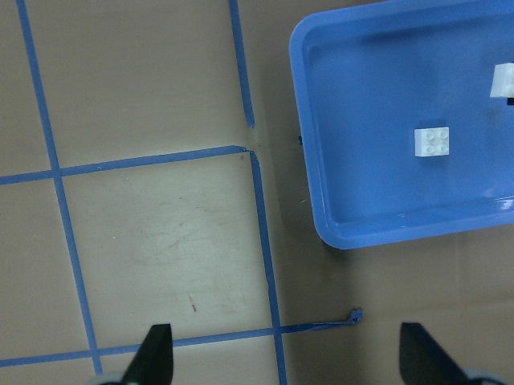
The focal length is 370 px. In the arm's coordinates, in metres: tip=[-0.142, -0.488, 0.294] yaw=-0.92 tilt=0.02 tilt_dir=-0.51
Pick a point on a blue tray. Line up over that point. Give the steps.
Blue tray: pixel (386, 70)
Going straight down, the gripper lands at: (267, 214)
Offset right in the picture ≈ 0.143 m
Offset up in the picture ≈ 0.169 m
Picture right, in the arm's axes = (cos(yaw), sin(yaw)) = (cos(-0.92), sin(-0.92)) = (0.606, -0.796)
Picture up, in the arm's axes = (-sin(yaw), cos(yaw)) = (0.796, 0.606)
Move = offset right × picture right + offset up × picture up = 0.143 × (0.606, -0.796) + 0.169 × (0.796, 0.606) = (0.221, -0.011) m
Target = tip + move = (-0.142, -0.488) + (0.221, -0.011) = (0.079, -0.499) m
Length of the move = √(0.221² + (-0.011)²) = 0.221 m
Lined up before the move (within 0.02 m)? 0.221 ≥ 0.02, so no
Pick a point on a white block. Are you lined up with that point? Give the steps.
White block: pixel (430, 140)
Going straight down, the gripper lands at: (267, 214)
Offset right in the picture ≈ 0.190 m
Offset up in the picture ≈ 0.086 m
Picture right, in the arm's axes = (cos(yaw), sin(yaw)) = (cos(-0.92), sin(-0.92)) = (0.606, -0.796)
Picture up, in the arm's axes = (-sin(yaw), cos(yaw)) = (0.796, 0.606)
Move = offset right × picture right + offset up × picture up = 0.190 × (0.606, -0.796) + 0.086 × (0.796, 0.606) = (0.184, -0.099) m
Target = tip + move = (-0.142, -0.488) + (0.184, -0.099) = (0.042, -0.587) m
Length of the move = √(0.184² + (-0.099)²) = 0.209 m
Lined up (within 0.02 m)? 0.209 ≥ 0.02, so no
